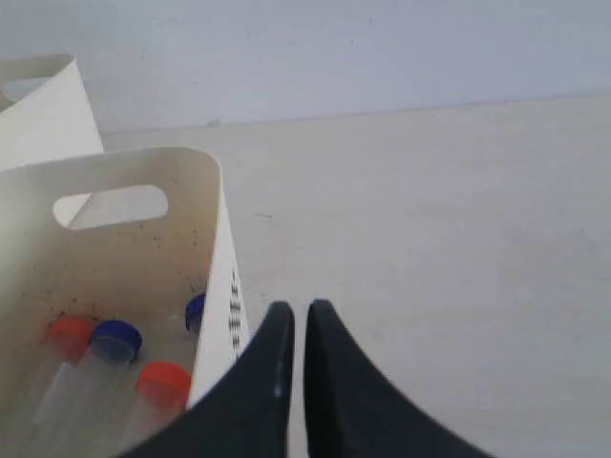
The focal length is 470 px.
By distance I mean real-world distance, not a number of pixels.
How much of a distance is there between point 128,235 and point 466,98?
0.483 meters

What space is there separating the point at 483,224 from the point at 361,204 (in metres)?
0.116

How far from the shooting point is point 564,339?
0.315 meters

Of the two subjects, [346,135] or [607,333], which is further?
[346,135]

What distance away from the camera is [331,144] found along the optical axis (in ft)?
1.944

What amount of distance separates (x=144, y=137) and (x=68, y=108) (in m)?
0.181

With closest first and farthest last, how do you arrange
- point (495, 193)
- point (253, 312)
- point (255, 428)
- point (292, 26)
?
point (255, 428)
point (253, 312)
point (495, 193)
point (292, 26)

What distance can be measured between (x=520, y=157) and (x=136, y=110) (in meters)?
0.516

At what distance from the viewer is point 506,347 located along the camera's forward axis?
315 millimetres

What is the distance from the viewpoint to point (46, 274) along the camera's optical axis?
1.093ft

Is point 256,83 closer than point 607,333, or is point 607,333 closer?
point 607,333

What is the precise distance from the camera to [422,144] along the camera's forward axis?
1.852 ft

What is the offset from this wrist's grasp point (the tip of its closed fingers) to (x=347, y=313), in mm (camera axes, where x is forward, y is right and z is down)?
(235, 33, 47)

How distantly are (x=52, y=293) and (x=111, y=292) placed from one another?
0.039 m

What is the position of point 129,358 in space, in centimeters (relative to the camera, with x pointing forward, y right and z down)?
(33.1, -12.2, 10.4)

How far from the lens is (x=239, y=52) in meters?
0.622

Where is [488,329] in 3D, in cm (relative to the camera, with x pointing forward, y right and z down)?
(32.9, 12.8, 8.4)

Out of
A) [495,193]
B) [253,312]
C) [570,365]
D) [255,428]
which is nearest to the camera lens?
[255,428]

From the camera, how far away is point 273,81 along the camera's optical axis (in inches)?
25.28

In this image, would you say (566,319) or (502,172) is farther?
(502,172)

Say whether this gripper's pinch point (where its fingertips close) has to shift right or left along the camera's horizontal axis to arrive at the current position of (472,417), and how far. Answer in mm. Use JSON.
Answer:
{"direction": "right", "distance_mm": 99}

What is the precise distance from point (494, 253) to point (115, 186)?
0.298 metres

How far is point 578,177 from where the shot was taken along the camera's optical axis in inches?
18.41

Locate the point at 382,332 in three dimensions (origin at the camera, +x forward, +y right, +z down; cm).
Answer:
(33.7, 5.6, 8.8)

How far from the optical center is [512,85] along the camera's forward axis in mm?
618

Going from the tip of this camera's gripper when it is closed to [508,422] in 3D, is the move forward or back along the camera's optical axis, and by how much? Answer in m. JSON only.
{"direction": "forward", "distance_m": 0.153}

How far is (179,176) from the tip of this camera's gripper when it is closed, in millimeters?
213
